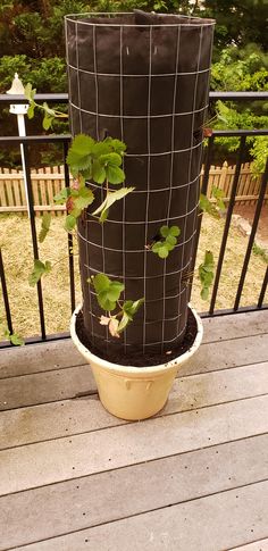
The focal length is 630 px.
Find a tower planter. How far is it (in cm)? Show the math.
Pixel: (161, 172)
Opposite edges: (137, 417), (141, 15)
Apparent size = sqrt((141 - 137)^2 + (417 - 15)^2) = 402 px
Physical size ≈ 107.4 cm
Distance = focal length * physical size / apparent size = 630 * 107.4 / 402 = 168.3 cm
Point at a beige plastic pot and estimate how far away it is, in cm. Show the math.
Pixel: (134, 380)
Opposite edges: (95, 380), (174, 378)
Apparent size = sqrt((174 - 95)^2 + (380 - 378)^2) = 79 px
Physical size ≈ 25.3 cm
Distance = focal length * physical size / apparent size = 630 * 25.3 / 79 = 201.8 cm
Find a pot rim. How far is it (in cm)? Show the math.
Pixel: (135, 368)
Opposite edges: (76, 347), (195, 351)
Apparent size = sqrt((195 - 76)^2 + (351 - 347)^2) = 119 px
Physical size ≈ 37.1 cm
Distance = focal length * physical size / apparent size = 630 * 37.1 / 119 = 196.4 cm
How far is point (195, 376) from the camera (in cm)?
232.3
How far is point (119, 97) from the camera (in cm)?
156.4
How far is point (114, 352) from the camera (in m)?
1.97
